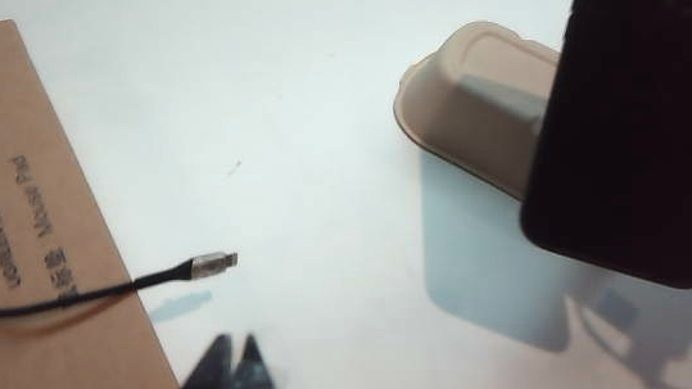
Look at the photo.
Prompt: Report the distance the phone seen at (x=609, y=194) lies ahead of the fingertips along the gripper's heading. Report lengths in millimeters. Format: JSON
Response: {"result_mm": 152}

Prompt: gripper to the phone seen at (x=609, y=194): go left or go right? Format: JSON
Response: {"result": "right"}

